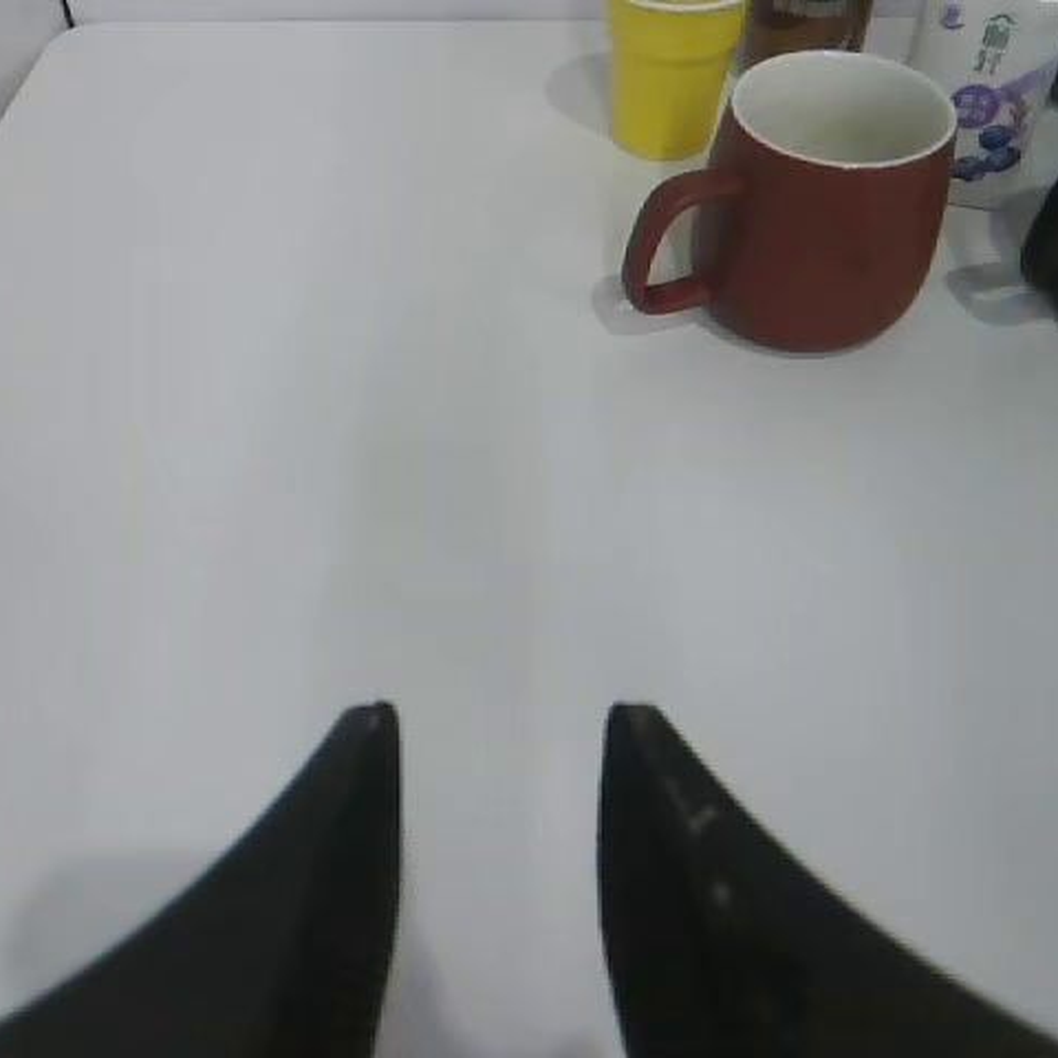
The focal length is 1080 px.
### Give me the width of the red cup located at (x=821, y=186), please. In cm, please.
It's about 8.5 cm across.

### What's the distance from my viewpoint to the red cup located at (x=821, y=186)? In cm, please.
About 36.4 cm.

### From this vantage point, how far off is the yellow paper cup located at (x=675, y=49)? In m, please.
0.465 m from the camera.

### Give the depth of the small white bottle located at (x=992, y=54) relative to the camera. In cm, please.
Close to 42.8 cm.

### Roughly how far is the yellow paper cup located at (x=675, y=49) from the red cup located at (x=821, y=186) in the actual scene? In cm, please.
13.6 cm

